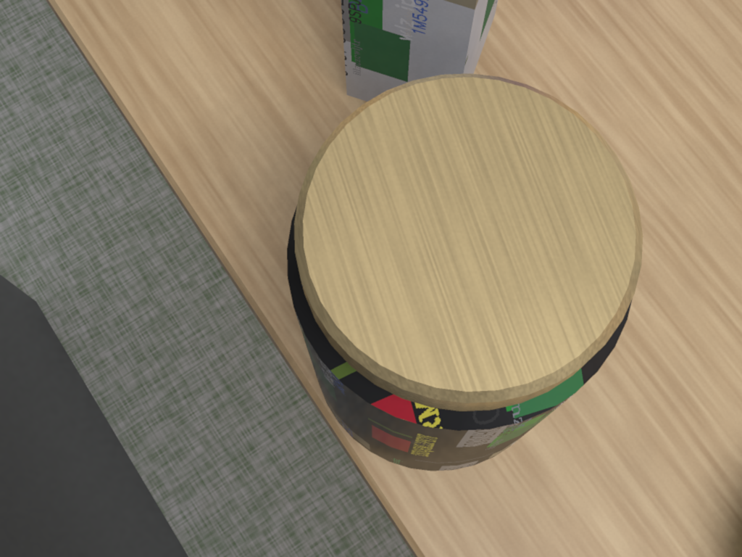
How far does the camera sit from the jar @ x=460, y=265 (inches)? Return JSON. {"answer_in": 7.7}
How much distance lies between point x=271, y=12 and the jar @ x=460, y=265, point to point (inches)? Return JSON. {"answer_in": 7.8}
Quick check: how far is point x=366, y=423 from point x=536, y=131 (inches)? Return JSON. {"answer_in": 3.5}
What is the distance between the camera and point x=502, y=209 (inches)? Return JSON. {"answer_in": 7.8}
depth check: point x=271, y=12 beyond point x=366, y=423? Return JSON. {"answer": true}
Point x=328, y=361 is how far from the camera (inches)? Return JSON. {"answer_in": 8.2}
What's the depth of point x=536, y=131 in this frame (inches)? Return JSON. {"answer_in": 8.0}
